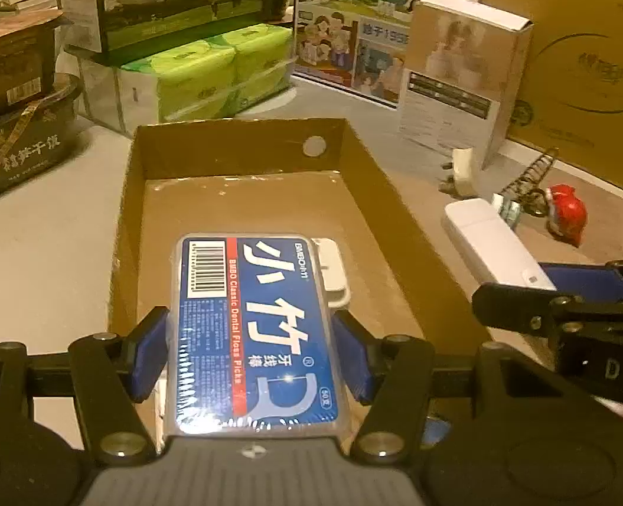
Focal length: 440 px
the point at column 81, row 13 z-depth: 39.8 cm
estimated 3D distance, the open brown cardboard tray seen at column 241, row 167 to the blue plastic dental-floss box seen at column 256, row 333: 33.3 cm
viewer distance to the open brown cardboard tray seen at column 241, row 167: 44.1 cm
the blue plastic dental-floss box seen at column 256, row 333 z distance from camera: 13.2 cm
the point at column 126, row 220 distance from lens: 29.7 cm
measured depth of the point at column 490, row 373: 8.4 cm
